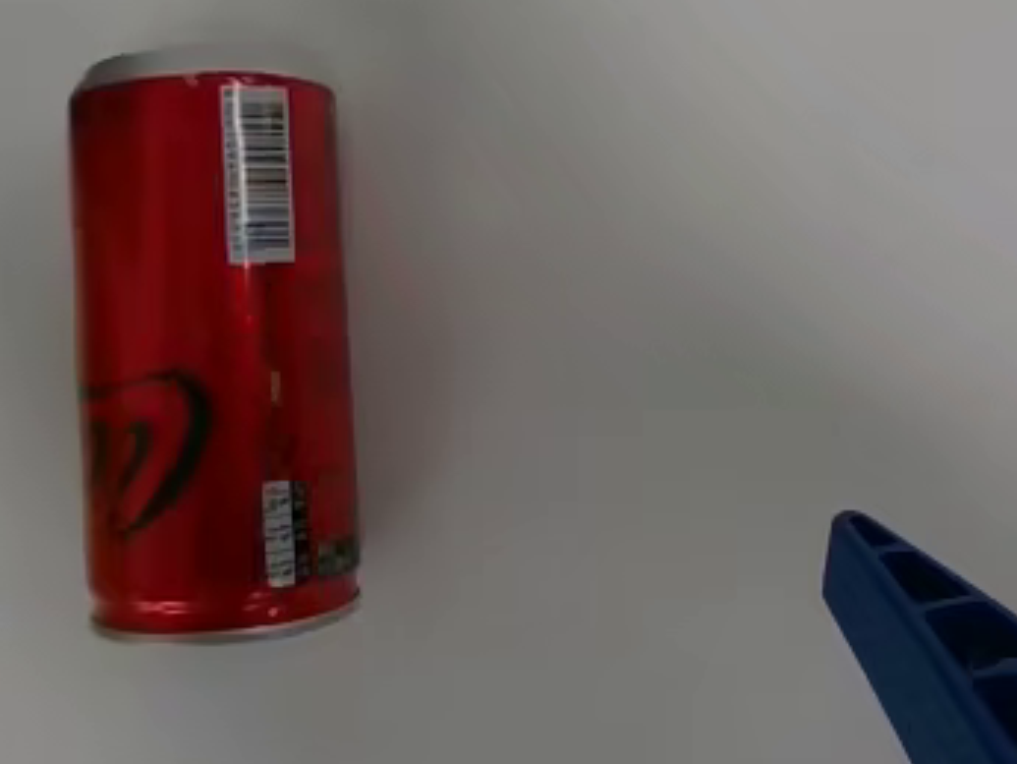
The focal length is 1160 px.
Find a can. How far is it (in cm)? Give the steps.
Position in the image: (216, 349)
Edges: (79, 348), (350, 337)
Apparent span = sqrt((350 - 79)^2 + (348 - 337)^2) = 271 px
Real span: about 5.0 cm
Depth = focal length * real span / apparent span = 1160 * 5.0 / 271 = 21.4 cm
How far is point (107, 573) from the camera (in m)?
0.204
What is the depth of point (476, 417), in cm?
23.9
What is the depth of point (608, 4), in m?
0.237
